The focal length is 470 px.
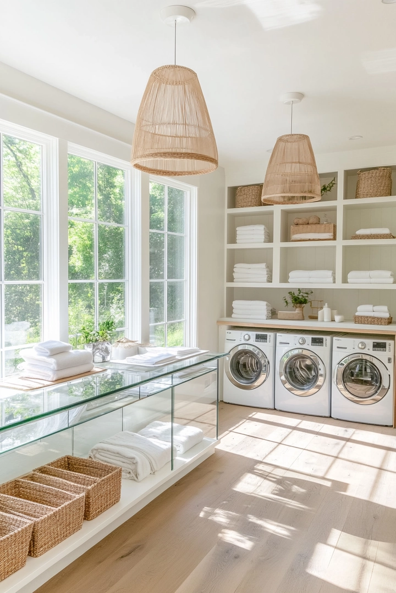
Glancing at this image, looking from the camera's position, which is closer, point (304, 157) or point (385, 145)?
point (304, 157)

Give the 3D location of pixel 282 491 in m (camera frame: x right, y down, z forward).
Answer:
(0.53, 1.22, 2.94)

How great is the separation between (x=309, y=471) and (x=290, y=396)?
1.47 meters

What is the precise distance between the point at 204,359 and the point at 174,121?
166 centimetres

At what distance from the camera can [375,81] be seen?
285 cm

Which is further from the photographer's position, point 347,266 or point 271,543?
point 347,266

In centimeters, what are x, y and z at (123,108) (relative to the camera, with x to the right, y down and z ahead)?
(-54, -136, 340)

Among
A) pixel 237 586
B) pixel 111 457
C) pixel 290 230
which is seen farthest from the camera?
pixel 290 230

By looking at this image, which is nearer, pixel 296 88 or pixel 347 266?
pixel 296 88

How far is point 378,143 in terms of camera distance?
14.0ft

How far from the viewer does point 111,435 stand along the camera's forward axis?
9.24ft

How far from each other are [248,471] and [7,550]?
1833 millimetres

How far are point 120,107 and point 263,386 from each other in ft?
9.68

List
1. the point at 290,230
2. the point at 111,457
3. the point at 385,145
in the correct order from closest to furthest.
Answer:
the point at 111,457 → the point at 385,145 → the point at 290,230

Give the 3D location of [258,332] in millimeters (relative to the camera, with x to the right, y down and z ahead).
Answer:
(624, 370, 4828)

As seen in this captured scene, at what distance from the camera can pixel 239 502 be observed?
9.12 ft

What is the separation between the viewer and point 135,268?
12.5ft

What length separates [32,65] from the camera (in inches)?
105

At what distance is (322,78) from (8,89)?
1.83 metres

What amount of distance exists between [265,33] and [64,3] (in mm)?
945

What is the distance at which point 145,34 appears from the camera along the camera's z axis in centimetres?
234

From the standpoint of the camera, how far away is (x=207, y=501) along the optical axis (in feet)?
9.13

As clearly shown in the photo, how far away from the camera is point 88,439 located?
2.72m
